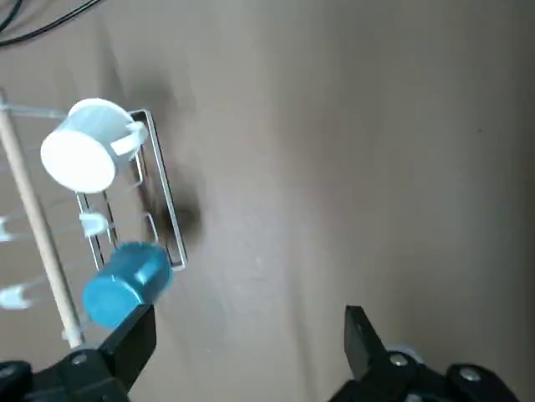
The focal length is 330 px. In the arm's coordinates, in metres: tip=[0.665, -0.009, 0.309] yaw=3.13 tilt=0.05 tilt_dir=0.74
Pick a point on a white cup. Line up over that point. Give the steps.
White cup: pixel (99, 137)
Going straight down, the gripper lands at: (275, 205)
Offset right in the image ≈ -0.156 m
Offset up in the image ≈ 0.089 m
Image right, in the arm's axes = (cos(yaw), sin(yaw)) = (cos(3.13), sin(3.13)) = (-1.000, 0.012)
Image up, in the arm's axes = (-sin(yaw), cos(yaw)) = (-0.012, -1.000)
Move = offset right × image right + offset up × image up = -0.156 × (-1.000, 0.012) + 0.089 × (-0.012, -1.000) = (0.155, -0.091) m
Target = tip + move = (0.665, -0.009) + (0.155, -0.091) = (0.820, -0.100) m
Distance to move = √(0.155² + (-0.091)²) = 0.180 m
Lined up to begin with (within 0.02 m)? 0.180 ≥ 0.02, so no
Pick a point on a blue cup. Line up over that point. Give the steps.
Blue cup: pixel (136, 274)
Going straight down, the gripper lands at: (275, 205)
Offset right in the image ≈ -0.134 m
Offset up in the image ≈ -0.044 m
Image right, in the arm's axes = (cos(yaw), sin(yaw)) = (cos(3.13), sin(3.13)) = (-1.000, 0.012)
Image up, in the arm's axes = (-sin(yaw), cos(yaw)) = (-0.012, -1.000)
Move = offset right × image right + offset up × image up = -0.134 × (-1.000, 0.012) + (-0.044) × (-0.012, -1.000) = (0.135, 0.042) m
Target = tip + move = (0.665, -0.009) + (0.135, 0.042) = (0.800, 0.033) m
Distance to move = √(0.135² + 0.042²) = 0.141 m
Lined up to begin with (within 0.02 m)? 0.141 ≥ 0.02, so no
